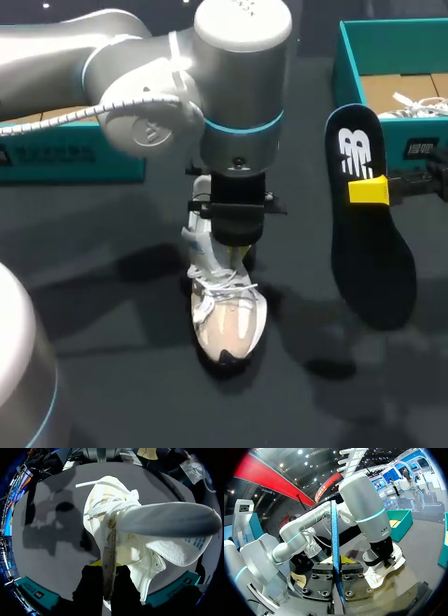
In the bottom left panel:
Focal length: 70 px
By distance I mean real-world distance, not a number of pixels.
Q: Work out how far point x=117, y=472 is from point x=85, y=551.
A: 30.9 centimetres
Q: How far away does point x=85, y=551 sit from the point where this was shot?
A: 20.6 centimetres
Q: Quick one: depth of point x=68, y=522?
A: 20.7 centimetres
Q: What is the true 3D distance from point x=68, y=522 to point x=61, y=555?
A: 11.1 centimetres
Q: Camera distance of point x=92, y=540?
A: 20.8 centimetres
